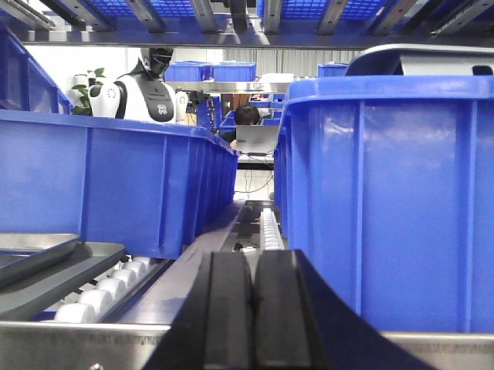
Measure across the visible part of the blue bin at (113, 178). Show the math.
Real size ≈ 15.5 cm
Edge pixels: (108, 241), (119, 120)
Size in the image = √((119 - 108)² + (241 - 120)²) = 121 px
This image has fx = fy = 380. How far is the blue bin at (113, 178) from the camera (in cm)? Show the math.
Depth = focal length × real size / size in the image = 380 × 15.5 / 121 = 48.7 cm
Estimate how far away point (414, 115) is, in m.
0.235
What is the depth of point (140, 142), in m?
0.478
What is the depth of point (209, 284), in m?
0.096
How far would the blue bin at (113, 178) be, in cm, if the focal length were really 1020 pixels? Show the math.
Depth = focal length × real size / size in the image = 1020 × 15.5 / 121 = 130.7 cm
